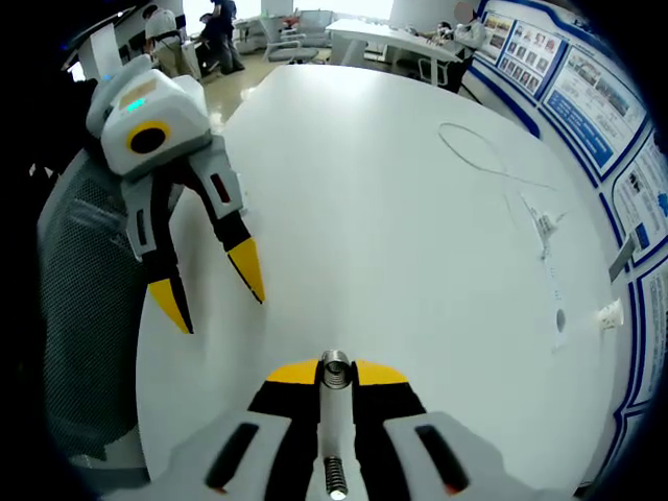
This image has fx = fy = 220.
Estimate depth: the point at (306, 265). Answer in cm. 21.3 cm
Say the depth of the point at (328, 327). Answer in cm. 19.1 cm
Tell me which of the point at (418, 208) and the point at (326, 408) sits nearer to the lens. the point at (326, 408)
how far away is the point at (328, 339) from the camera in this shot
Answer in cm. 18.7 cm
